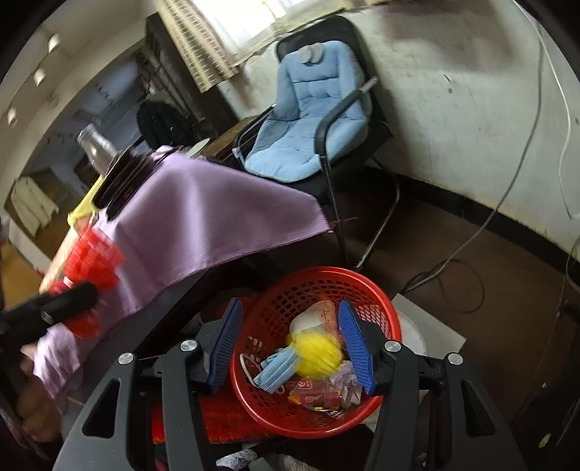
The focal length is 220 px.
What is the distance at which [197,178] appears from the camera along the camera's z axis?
0.20m

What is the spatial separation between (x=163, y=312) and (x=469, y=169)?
3.241ft

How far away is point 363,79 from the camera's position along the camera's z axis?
0.56 metres

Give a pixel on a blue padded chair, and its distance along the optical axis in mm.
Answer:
[315,108], 813 mm

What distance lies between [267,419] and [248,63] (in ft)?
5.17

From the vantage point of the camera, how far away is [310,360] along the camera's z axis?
261 millimetres

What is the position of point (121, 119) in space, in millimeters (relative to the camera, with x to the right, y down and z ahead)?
(-3706, -2794, 3194)

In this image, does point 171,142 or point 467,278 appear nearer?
point 467,278

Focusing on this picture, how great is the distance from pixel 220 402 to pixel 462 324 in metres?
0.77

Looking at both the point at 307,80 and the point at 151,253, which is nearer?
the point at 151,253

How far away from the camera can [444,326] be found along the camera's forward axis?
0.50m

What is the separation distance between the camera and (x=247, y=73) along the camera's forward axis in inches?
43.72

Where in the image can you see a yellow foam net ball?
(319, 349)

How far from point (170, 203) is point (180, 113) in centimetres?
268.5

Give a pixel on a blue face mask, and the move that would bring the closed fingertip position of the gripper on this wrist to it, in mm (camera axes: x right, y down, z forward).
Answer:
(277,366), offset (-20, 121, 136)

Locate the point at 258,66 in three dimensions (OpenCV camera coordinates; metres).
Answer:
(-0.195, -1.063, 0.990)

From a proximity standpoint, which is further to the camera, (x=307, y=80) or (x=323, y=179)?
(x=307, y=80)

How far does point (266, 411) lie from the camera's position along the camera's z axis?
0.693 feet

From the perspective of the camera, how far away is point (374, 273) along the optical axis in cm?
87.3

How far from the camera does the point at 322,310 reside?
318 mm
